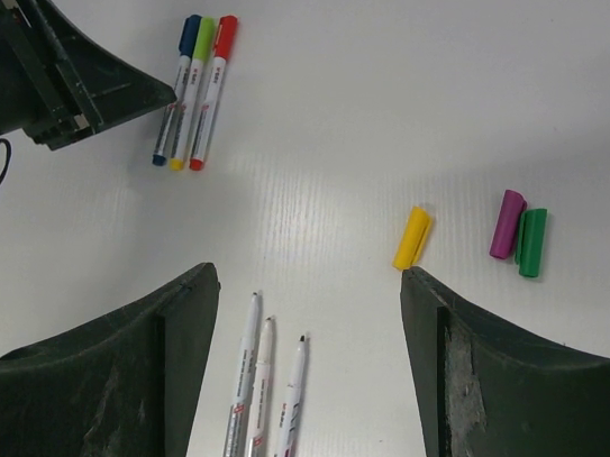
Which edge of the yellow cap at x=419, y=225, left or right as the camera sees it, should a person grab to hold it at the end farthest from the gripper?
Right

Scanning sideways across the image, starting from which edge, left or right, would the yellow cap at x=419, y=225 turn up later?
Left

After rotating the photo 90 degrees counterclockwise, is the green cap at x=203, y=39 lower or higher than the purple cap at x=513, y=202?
Lower

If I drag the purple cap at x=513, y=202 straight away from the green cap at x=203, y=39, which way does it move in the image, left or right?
Right

